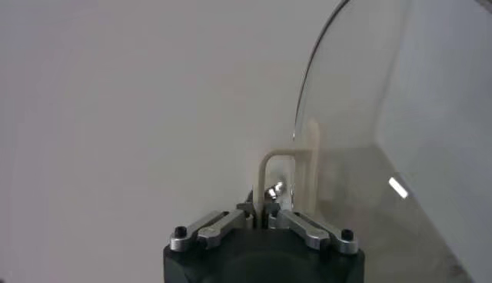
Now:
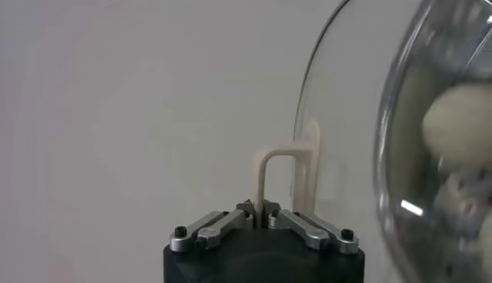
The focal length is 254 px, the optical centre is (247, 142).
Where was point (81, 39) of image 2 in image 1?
out of view
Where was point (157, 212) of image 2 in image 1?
out of view
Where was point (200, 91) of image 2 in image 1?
out of view
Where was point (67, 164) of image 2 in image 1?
out of view
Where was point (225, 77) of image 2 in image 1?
out of view
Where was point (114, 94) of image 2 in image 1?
out of view
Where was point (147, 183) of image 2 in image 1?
out of view
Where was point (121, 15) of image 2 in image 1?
out of view
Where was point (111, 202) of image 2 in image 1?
out of view
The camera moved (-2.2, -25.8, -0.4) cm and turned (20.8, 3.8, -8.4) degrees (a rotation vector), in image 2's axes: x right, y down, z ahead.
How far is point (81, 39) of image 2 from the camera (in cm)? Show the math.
Match in image 1: out of view, so can't triangulate
Depth: about 44.1 cm
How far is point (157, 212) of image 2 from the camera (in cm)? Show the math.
Match in image 1: out of view, so can't triangulate
Depth: about 51.8 cm
